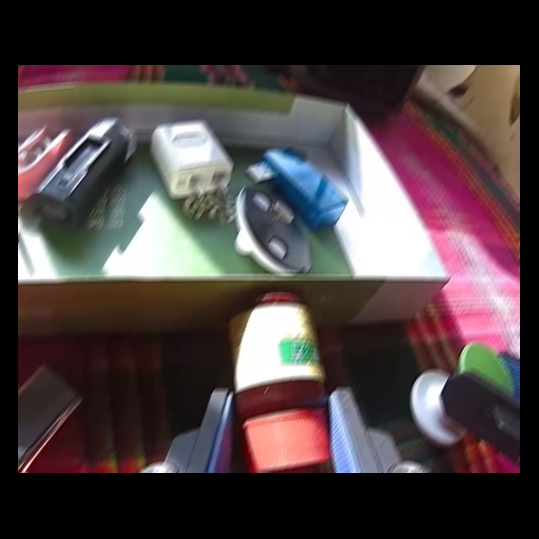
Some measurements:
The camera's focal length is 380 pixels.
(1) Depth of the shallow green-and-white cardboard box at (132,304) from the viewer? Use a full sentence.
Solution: The distance from the camera to the shallow green-and-white cardboard box at (132,304) is 121 millimetres.
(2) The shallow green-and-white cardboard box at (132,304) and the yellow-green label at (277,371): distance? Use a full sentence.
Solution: The yellow-green label at (277,371) lies at a distance from the shallow green-and-white cardboard box at (132,304) of about 53 millimetres.
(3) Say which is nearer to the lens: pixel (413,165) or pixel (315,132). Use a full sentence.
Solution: The nearer to the camera, of pixel (413,165) and pixel (315,132), is pixel (315,132).
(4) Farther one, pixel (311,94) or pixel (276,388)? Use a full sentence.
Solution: Between pixel (276,388) and pixel (311,94), the one that lies farther from the camera is pixel (311,94).
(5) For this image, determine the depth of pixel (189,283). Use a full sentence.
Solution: The distance from the camera to pixel (189,283) comes out to 118 millimetres.
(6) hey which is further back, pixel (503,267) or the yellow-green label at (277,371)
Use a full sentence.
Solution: From the camera's viewpoint, the farther of pixel (503,267) and the yellow-green label at (277,371) is pixel (503,267).
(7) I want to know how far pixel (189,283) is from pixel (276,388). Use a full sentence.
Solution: The vector from pixel (189,283) to pixel (276,388) has a length of 42 millimetres.
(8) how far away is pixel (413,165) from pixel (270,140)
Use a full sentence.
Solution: The distance separating pixel (270,140) and pixel (413,165) is roughly 124 millimetres.
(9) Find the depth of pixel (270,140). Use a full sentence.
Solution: The camera sees pixel (270,140) at a depth of 241 millimetres.
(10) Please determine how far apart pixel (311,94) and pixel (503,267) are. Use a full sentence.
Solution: The straight-line distance between pixel (311,94) and pixel (503,267) is 217 millimetres.
